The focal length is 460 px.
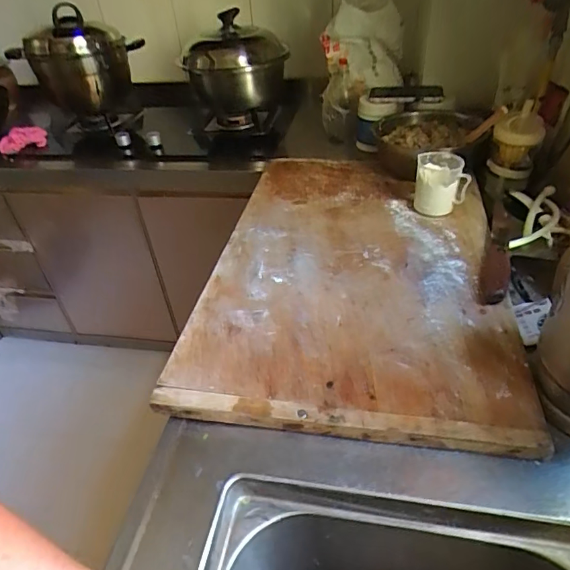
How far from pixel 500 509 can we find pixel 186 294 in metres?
1.157

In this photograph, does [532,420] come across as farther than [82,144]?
No

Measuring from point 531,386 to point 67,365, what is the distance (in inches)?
64.64

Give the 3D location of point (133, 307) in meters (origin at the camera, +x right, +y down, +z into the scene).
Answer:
(-0.503, 0.075, 1.518)

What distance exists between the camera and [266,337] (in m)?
0.605

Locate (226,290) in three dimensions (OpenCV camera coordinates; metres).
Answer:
(-0.088, 0.009, 0.682)

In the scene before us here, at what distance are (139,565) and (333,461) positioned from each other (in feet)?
0.701

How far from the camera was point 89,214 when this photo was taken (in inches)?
50.63

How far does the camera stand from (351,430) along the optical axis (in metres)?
0.500

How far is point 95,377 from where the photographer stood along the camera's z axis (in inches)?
68.01

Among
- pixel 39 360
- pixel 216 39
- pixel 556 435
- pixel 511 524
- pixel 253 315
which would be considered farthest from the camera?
pixel 39 360

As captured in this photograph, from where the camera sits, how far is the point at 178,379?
0.557 meters

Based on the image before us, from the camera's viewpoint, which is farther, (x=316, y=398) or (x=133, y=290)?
(x=133, y=290)

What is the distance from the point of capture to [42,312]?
1.570 m

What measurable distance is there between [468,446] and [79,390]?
5.264ft

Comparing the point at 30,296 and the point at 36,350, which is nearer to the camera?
the point at 30,296

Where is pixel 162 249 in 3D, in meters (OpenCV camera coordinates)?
(-0.360, -0.104, 1.342)

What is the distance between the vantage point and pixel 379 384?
53.3 centimetres

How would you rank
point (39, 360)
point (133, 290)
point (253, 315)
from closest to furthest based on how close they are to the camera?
point (253, 315), point (133, 290), point (39, 360)

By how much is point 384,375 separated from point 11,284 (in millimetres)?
1382

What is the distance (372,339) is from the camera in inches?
23.01

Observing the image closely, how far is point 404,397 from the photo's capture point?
1.696 ft

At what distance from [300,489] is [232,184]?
0.763m
